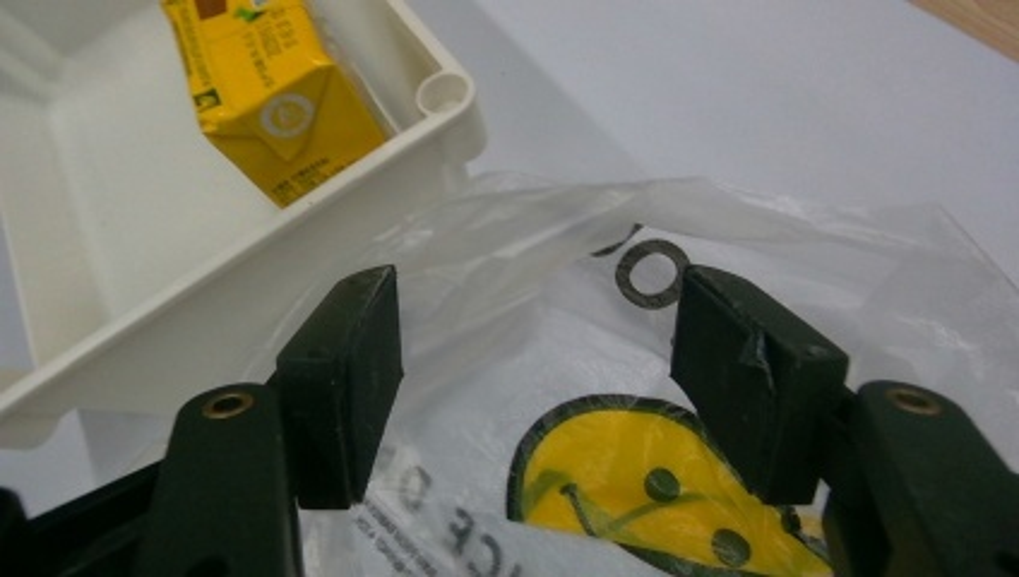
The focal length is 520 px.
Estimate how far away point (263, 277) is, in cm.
16.8
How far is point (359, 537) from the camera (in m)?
0.193
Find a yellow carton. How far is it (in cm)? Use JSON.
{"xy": [270, 97], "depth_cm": 13.6}
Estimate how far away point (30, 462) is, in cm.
23.4
